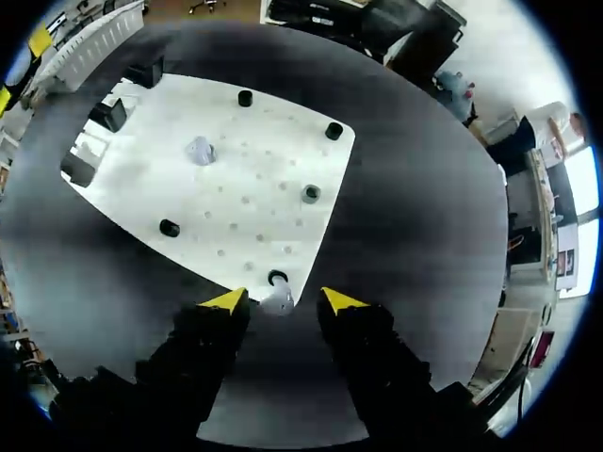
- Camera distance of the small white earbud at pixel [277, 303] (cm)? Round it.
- 10 centimetres
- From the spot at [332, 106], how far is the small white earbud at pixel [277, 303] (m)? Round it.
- 0.18 metres
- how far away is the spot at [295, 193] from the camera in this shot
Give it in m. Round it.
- 0.14 metres
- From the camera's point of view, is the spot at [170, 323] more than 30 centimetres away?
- no
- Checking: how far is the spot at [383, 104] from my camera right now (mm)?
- 187 millimetres
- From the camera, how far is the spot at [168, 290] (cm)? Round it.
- 12 centimetres
